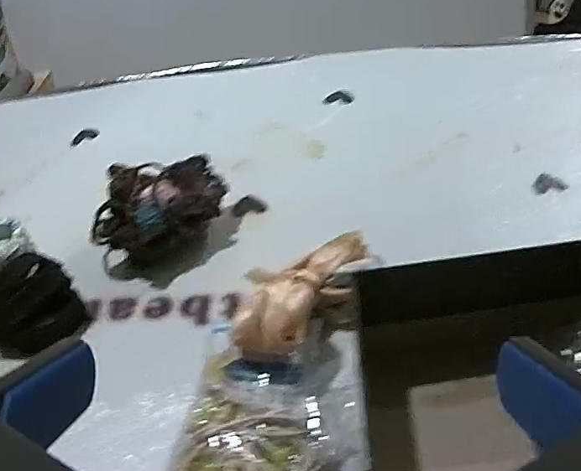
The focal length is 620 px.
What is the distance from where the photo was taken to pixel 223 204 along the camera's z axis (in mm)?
489

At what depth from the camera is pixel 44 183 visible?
1.797 ft

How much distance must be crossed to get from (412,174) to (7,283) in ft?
1.026

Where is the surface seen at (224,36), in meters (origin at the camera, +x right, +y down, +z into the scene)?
(-0.139, -0.415, 1.257)

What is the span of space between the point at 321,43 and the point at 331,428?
1.062 m

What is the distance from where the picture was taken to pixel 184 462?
0.943 feet

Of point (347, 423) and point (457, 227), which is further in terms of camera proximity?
point (457, 227)

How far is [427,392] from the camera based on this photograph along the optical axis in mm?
331

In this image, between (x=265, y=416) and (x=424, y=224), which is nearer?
(x=265, y=416)

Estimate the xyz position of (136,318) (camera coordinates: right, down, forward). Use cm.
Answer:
(-10.3, 5.7, 40.8)

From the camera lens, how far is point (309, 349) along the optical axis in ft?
1.180

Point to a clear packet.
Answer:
(264,438)

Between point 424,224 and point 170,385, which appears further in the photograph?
point 424,224

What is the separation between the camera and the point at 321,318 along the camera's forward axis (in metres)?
0.380

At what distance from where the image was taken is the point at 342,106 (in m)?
0.575

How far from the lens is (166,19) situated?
123.9cm

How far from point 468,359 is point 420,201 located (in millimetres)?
152

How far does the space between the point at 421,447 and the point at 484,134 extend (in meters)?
0.299
